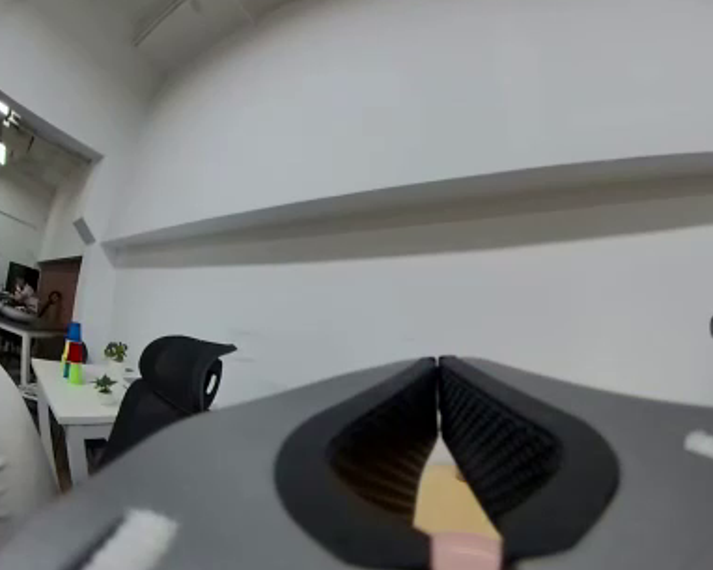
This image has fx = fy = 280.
* **the point at x=215, y=71 depth estimate:** 60.4 in.
* **depth reading for the point at x=557, y=99:** 19.8 in.
* **relative depth the point at x=279, y=178 wrt the point at x=669, y=156:** 22.7 in.
* **range to the point at x=560, y=124:** 19.5 in.
* **the point at x=245, y=176 depth beyond the point at x=564, y=225:** 16.5 in.
* **Distance (the point at x=215, y=71, the point at x=245, y=176):** 48.5 in.
* **real distance the point at x=560, y=124 to the point at x=669, y=156:** 11.7 in.
